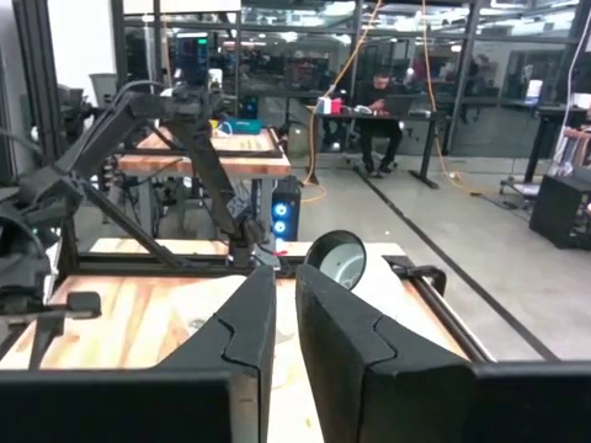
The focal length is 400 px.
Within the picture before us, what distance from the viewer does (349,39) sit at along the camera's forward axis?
409.0cm

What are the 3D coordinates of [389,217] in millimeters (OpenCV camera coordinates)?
(749, -35, 3336)

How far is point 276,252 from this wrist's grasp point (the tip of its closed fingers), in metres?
0.762

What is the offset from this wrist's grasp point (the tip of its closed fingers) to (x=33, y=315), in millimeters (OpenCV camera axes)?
(-309, 93, 333)

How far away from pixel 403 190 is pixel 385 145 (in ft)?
2.350

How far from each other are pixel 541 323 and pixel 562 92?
263.5cm

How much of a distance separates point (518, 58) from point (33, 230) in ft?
15.205

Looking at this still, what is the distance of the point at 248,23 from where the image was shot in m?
4.054

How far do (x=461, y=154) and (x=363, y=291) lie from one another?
4.464 meters

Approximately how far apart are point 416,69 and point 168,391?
4544 millimetres

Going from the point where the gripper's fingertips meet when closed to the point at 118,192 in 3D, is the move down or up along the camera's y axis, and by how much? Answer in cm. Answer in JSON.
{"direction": "up", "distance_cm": 16.7}

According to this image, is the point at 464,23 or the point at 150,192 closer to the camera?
the point at 150,192

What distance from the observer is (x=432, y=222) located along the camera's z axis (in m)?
3.311

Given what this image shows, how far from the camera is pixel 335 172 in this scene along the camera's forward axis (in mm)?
4495

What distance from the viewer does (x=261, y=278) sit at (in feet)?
0.316

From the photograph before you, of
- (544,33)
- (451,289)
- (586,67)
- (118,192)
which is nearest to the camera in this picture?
(118,192)

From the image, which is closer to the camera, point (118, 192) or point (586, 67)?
point (118, 192)

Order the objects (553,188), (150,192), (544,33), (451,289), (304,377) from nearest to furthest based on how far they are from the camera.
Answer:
(304,377) → (150,192) → (451,289) → (553,188) → (544,33)

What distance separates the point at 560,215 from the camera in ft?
10.074

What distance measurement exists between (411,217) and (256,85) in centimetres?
207.2

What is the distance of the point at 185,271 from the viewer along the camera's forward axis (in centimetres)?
81.1

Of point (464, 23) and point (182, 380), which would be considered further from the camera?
point (464, 23)

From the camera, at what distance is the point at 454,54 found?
4.090 m

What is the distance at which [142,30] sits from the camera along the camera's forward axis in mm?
3086

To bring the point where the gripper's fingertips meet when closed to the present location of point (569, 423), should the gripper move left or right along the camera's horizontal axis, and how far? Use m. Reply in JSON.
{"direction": "right", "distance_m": 0.026}

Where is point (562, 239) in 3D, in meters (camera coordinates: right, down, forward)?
(1.895, 0.128, 3.052)

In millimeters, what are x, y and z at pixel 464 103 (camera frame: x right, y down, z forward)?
(1700, -1193, 4237)
